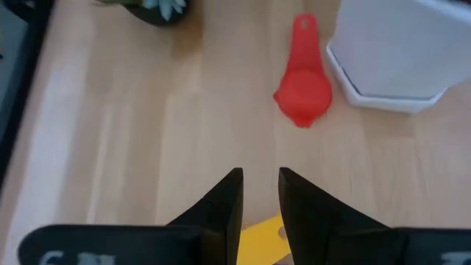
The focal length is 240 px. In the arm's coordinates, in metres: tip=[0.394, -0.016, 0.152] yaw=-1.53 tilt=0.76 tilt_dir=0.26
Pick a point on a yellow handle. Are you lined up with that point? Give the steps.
Yellow handle: at (263, 237)
Where the gripper would land, going straight down: (277, 208)
Gap right in the image: about -0.011 m
Gap up in the image: about -0.027 m
Image right, in the arm's axes = (cos(yaw), sin(yaw)) = (cos(-1.53), sin(-1.53)) = (0.041, -0.999)
Image up, in the arm's axes = (-sin(yaw), cos(yaw)) = (0.999, 0.041)
Move = gap right * image right + gap up * image up = -0.011 * (0.041, -0.999) + (-0.027) * (0.999, 0.041) = (-0.027, 0.010) m
New position = tip + move = (0.394, -0.016) + (-0.027, 0.010) = (0.367, -0.006) m
Distance to move = sqrt((-0.027)^2 + 0.010^2) = 0.029 m
Lined up (within 0.02 m)? 0.029 >= 0.02, so no
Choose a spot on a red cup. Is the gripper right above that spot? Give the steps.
Red cup: at (302, 93)
Where the gripper would land, going straight down: (277, 208)
Gap right in the image: about 0.034 m
Gap up in the image: about 0.113 m
Image right, in the arm's axes = (cos(yaw), sin(yaw)) = (cos(-1.53), sin(-1.53)) = (0.041, -0.999)
Image up, in the arm's axes = (-sin(yaw), cos(yaw)) = (0.999, 0.041)
Move = gap right * image right + gap up * image up = 0.034 * (0.041, -0.999) + 0.113 * (0.999, 0.041) = (0.114, -0.029) m
New position = tip + move = (0.394, -0.016) + (0.114, -0.029) = (0.508, -0.045) m
Distance to move = sqrt(0.114^2 + (-0.029)^2) = 0.118 m
Lined up (within 0.02 m)? 0.118 >= 0.02, so no
